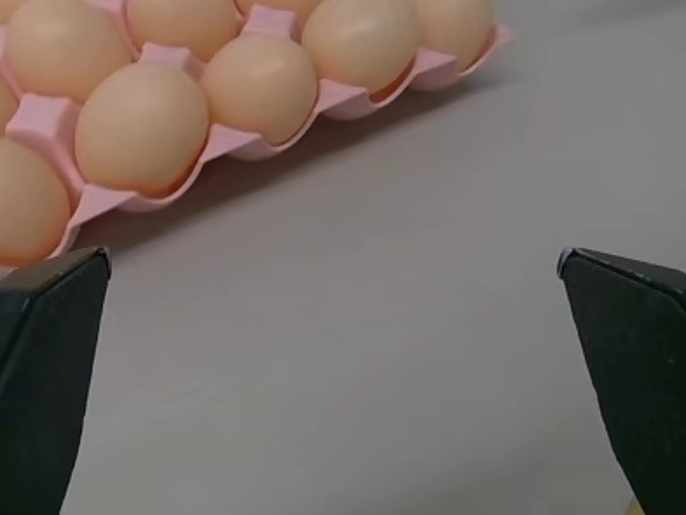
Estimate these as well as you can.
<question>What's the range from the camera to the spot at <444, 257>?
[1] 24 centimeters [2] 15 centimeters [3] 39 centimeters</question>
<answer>[1]</answer>
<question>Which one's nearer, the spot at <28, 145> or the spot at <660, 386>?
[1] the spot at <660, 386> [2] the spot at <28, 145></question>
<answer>[1]</answer>
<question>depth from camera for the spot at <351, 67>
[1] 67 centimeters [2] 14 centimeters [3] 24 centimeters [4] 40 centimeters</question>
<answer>[3]</answer>
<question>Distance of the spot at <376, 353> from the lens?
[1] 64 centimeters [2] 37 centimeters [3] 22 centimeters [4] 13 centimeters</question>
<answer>[3]</answer>
